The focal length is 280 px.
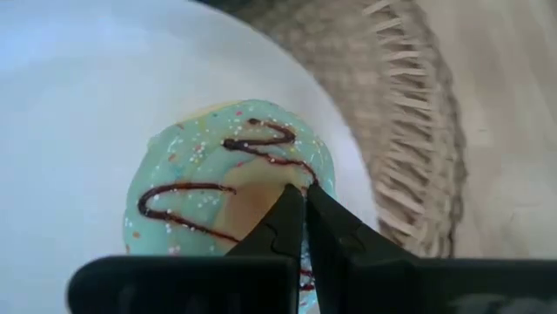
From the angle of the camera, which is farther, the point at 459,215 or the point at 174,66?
the point at 459,215

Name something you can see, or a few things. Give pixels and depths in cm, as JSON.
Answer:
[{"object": "green-iced donut", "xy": [225, 188], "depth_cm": 10.1}]

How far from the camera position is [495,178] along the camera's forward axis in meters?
0.21

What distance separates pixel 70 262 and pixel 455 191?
21.3 centimetres

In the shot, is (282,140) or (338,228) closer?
(338,228)

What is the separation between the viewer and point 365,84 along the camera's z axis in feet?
0.60

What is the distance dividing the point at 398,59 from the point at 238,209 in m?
0.17

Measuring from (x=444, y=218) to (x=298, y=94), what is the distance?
12.4cm

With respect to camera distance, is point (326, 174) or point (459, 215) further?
point (459, 215)

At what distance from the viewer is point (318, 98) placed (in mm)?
137

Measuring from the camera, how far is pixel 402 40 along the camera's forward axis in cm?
21.4

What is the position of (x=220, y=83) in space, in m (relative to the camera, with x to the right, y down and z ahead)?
(-0.027, -0.036, 0.137)

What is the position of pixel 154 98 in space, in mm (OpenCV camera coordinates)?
(-55, -27, 127)

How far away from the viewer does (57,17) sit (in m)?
0.11

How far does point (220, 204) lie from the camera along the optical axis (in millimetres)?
100

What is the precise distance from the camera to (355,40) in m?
0.19

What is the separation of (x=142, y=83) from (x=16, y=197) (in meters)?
0.06

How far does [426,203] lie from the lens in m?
0.18
